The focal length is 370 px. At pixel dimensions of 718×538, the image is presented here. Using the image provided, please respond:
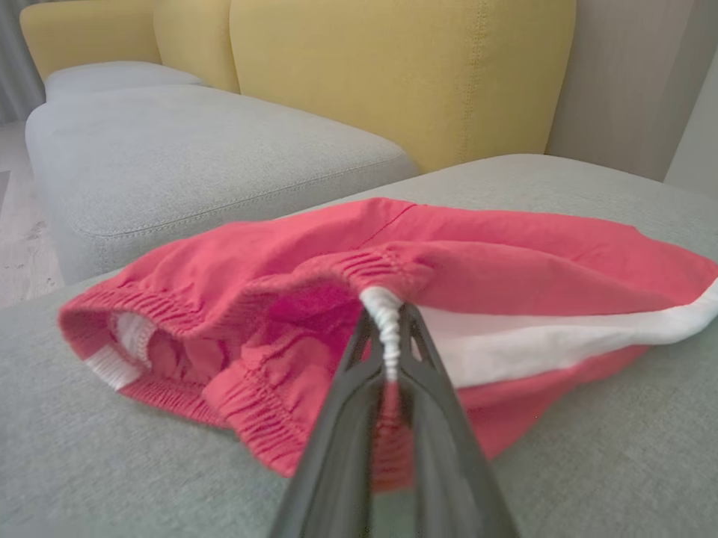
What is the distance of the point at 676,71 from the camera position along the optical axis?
61.4cm

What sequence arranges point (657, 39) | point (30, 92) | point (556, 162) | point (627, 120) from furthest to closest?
1. point (30, 92)
2. point (627, 120)
3. point (657, 39)
4. point (556, 162)

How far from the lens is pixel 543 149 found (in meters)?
0.795

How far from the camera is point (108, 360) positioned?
0.170 meters

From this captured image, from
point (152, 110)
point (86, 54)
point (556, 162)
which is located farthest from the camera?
point (86, 54)

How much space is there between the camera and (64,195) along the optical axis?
20.81 inches

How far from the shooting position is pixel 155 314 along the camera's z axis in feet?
0.516

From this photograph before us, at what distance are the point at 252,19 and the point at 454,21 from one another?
838mm

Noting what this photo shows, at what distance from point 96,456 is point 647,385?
0.258m

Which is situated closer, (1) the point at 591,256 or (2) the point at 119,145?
(1) the point at 591,256

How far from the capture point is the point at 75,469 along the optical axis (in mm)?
148

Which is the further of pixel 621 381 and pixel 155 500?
pixel 621 381

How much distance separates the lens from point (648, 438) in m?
0.149

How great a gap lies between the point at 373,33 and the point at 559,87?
39.3 centimetres

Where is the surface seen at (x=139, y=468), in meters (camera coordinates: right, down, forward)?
(-0.087, 0.080, 0.146)

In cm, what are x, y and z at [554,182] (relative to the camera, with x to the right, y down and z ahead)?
(23.1, -10.2, 41.7)

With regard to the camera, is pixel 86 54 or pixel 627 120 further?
pixel 86 54

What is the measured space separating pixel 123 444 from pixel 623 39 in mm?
919

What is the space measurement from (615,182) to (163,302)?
0.492 meters

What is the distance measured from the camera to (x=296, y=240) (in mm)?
192

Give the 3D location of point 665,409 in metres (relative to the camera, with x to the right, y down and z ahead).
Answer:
(0.150, 0.069, 0.161)

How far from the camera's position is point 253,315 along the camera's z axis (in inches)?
5.70

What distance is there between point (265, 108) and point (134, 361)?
0.812 m
